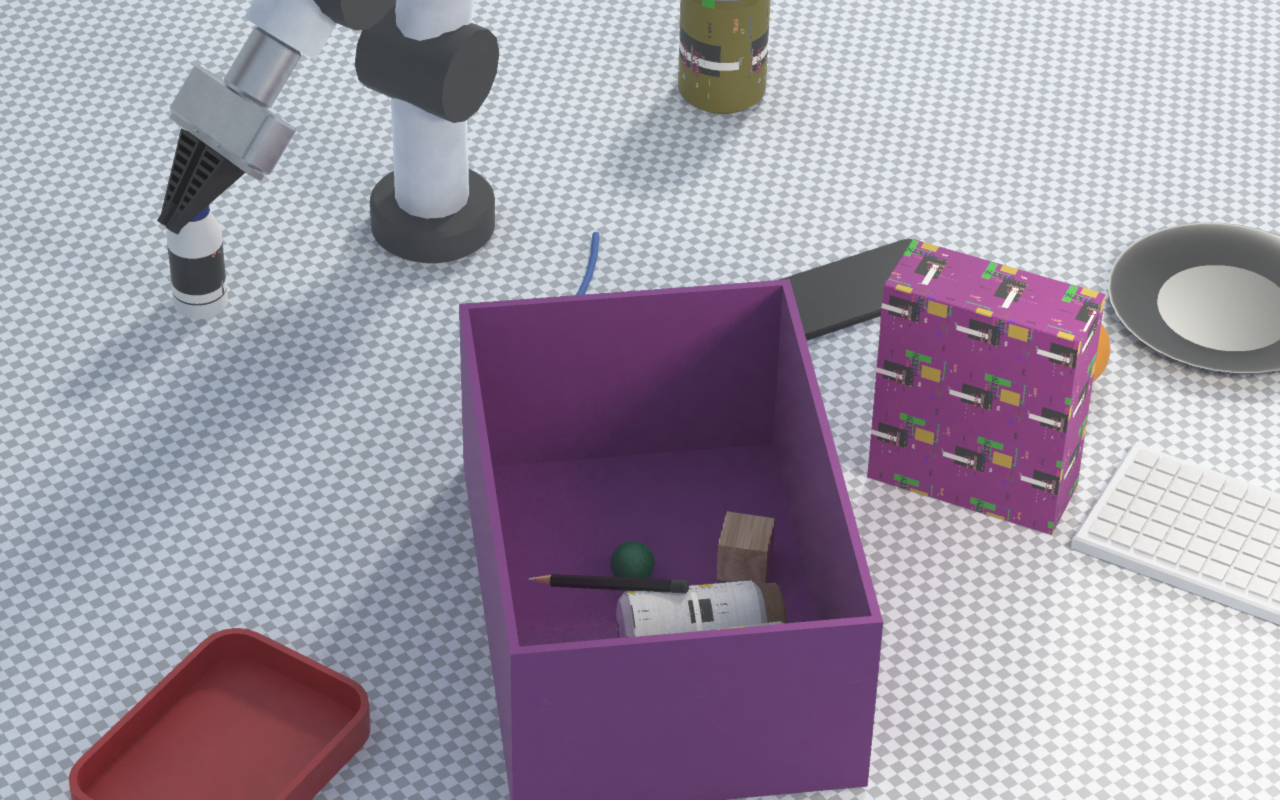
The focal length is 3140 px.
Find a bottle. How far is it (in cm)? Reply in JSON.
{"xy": [198, 267], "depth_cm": 264.4}
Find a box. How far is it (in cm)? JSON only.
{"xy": [983, 385], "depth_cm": 243.0}
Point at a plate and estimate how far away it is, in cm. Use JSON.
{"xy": [1203, 295], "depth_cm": 271.9}
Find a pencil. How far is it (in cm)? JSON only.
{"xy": [614, 583], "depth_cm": 234.2}
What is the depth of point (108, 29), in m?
3.002
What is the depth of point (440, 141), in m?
2.681
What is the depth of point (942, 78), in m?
2.963
